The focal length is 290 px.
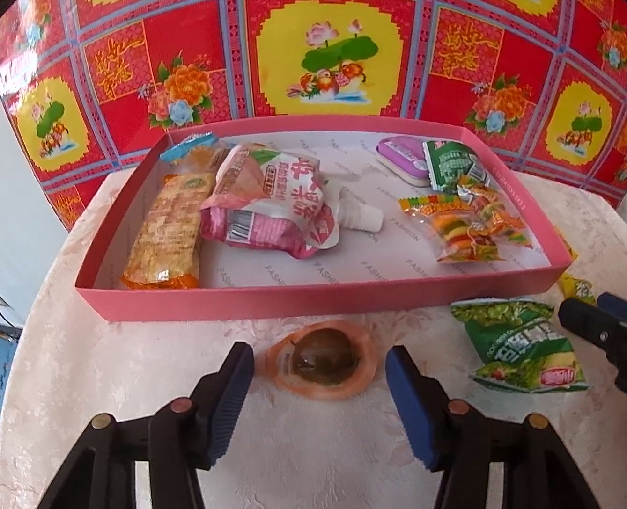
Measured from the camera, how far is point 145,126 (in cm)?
21.6

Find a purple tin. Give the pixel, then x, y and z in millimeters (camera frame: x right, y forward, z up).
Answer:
(400,158), at (67, 208, 76)

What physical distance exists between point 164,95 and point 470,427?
28.8cm

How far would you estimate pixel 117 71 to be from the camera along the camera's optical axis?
166 millimetres

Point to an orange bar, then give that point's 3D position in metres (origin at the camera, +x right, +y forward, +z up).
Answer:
(166, 233), at (-0.081, 0.144, 0.013)

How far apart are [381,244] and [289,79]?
0.505 ft

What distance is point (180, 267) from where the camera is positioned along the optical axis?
0.431 ft

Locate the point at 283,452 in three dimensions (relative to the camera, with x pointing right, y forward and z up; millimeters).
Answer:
(-12, 94, -79)

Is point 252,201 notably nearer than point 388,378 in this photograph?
No

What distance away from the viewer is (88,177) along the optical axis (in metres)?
0.242

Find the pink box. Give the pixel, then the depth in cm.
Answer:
[283, 301], 11.9 cm

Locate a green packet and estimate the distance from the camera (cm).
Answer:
(522,345), 8.8 cm

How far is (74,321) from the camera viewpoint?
127 millimetres

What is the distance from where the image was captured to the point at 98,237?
132 millimetres

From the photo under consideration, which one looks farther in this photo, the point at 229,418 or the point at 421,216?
the point at 421,216

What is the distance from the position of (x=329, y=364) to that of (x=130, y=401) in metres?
0.098

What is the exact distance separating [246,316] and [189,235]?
0.179ft

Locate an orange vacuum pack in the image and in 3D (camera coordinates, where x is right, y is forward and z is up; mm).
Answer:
[320, 360], at (3, 112, -43)

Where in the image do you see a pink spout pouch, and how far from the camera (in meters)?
(274, 200), 0.140 meters

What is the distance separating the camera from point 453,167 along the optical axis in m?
0.175

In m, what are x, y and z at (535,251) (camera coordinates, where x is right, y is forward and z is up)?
(0.151, 0.153, 0.005)

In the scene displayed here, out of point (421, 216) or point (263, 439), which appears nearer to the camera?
point (263, 439)

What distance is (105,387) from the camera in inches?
4.16
